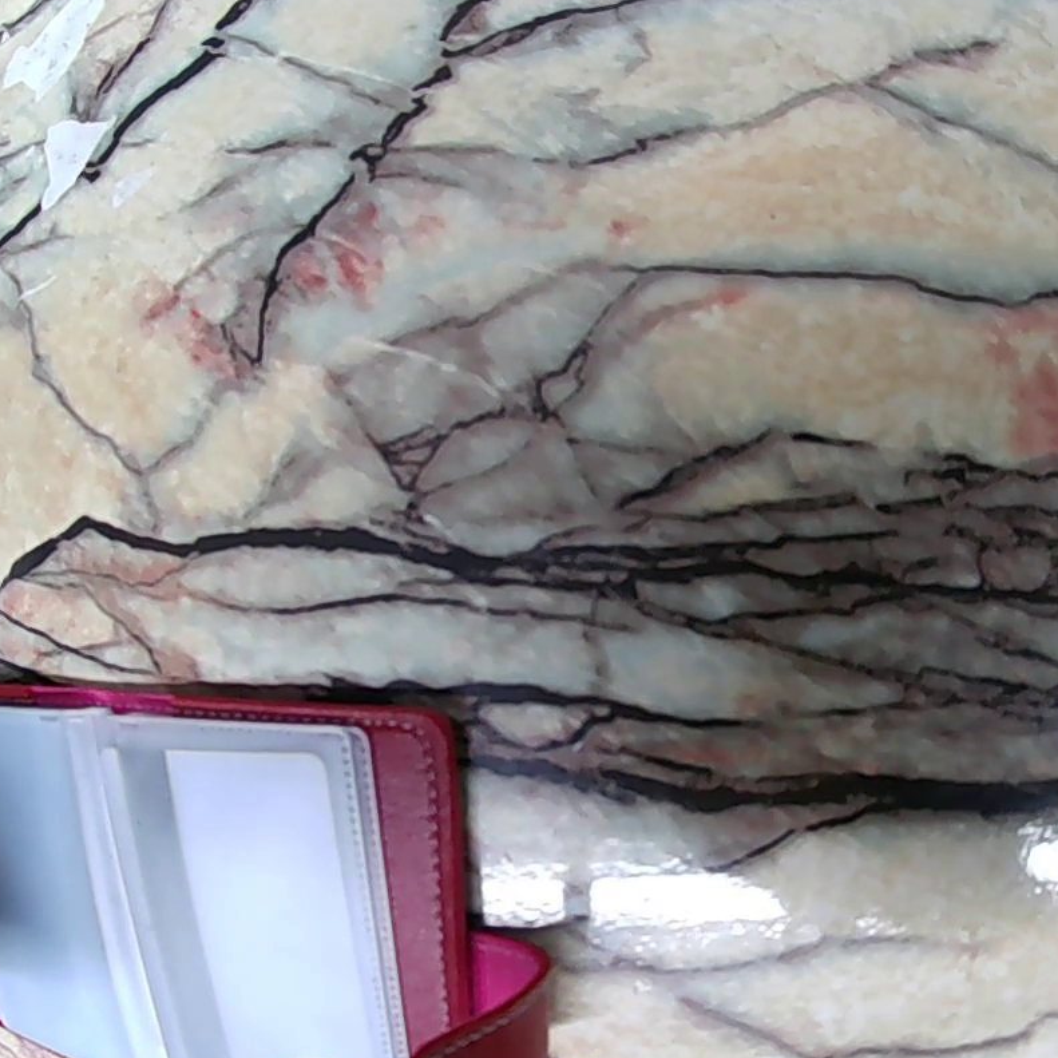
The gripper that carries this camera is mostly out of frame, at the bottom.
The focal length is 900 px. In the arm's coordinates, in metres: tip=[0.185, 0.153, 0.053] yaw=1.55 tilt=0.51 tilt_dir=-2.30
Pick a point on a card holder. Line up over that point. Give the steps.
Card holder: at (205, 894)
Where the gripper would land: (599, 839)
Gap right in the image ≈ -0.075 m
Gap up in the image ≈ -0.022 m
Image right, in the arm's axes = (cos(yaw), sin(yaw)) = (cos(1.55), sin(1.55)) = (0.021, 1.000)
Image up, in the arm's axes = (-sin(yaw), cos(yaw)) = (-1.000, 0.021)
Move = gap right * image right + gap up * image up = -0.075 * (0.021, 1.000) + (-0.022) * (-1.000, 0.021) = (0.020, -0.075) m
New position = tip + move = (0.185, 0.153) + (0.020, -0.075) = (0.205, 0.078) m
Distance to move = sqrt(0.020^2 + (-0.075)^2) = 0.078 m
Lined up already (within 0.02 m)? 0.078 >= 0.02, so no
